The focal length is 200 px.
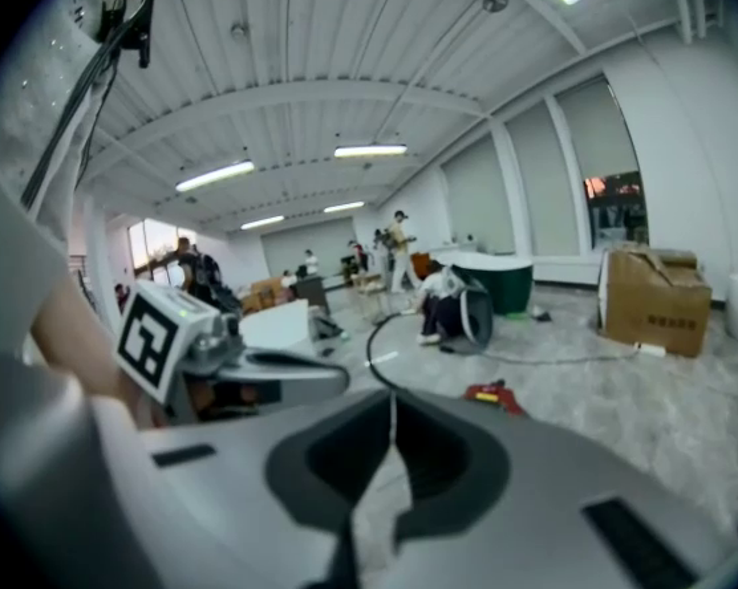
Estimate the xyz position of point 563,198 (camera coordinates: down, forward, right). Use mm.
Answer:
(-1276, 1739, 2502)

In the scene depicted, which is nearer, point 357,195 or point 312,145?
point 312,145

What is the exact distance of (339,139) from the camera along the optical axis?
2.855 metres

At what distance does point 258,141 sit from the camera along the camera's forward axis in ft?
7.676

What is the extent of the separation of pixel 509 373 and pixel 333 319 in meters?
2.823

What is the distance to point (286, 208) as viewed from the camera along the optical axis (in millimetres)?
5351

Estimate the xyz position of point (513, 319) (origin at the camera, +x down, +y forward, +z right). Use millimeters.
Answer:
(253, 1696, 1438)

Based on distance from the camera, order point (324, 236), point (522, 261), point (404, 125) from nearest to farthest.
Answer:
point (522, 261) → point (404, 125) → point (324, 236)

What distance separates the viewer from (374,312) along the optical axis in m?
3.147

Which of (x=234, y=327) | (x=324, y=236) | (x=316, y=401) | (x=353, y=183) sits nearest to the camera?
(x=316, y=401)

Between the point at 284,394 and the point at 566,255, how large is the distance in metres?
3.304

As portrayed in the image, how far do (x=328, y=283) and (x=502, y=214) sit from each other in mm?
6104

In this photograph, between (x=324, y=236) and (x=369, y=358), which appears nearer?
(x=369, y=358)

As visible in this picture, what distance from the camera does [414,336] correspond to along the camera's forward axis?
1.988 metres

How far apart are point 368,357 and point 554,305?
2.074m

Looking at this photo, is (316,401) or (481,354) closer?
(316,401)

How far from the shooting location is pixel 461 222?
12.241 feet

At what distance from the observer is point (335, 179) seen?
458.8 centimetres

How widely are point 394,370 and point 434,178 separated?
418.1 centimetres

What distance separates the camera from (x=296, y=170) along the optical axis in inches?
135.10

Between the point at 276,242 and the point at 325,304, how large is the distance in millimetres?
3972

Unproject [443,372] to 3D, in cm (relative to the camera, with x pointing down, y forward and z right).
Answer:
(55.4, 129.3, 52.2)

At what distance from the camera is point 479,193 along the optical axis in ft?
10.015
